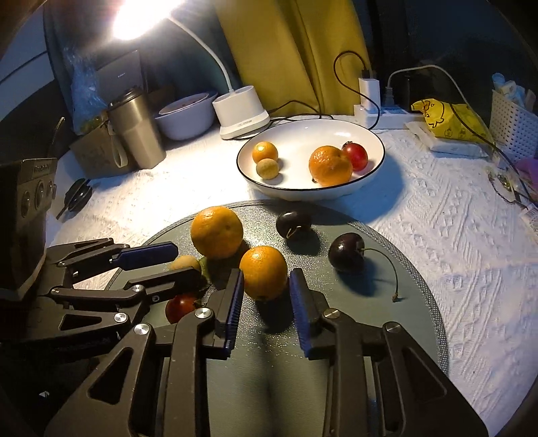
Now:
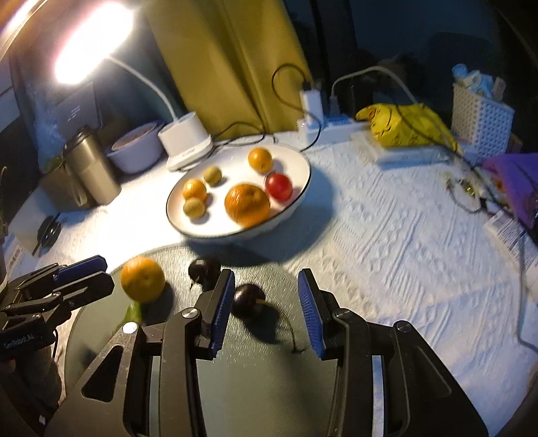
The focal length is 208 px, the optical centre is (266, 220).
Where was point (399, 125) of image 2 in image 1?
[451, 119]
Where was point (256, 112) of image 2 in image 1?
[314, 93]
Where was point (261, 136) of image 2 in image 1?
[318, 116]
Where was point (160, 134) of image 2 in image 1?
[215, 103]
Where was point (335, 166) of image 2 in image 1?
[396, 148]
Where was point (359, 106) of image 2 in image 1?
[413, 98]
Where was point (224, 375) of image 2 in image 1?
hidden
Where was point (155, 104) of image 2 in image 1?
[212, 73]
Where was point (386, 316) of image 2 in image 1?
[458, 274]
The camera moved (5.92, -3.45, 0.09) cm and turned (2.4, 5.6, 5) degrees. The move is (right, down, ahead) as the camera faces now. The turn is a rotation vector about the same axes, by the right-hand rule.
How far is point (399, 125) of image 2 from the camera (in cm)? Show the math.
Match in image 1: (451, 119)
Lens distortion: too large to triangulate
Depth ≈ 20.4 cm
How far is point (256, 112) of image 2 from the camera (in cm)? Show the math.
Match in image 1: (314, 93)
Lens distortion: too large to triangulate
Depth ≈ 37.3 cm
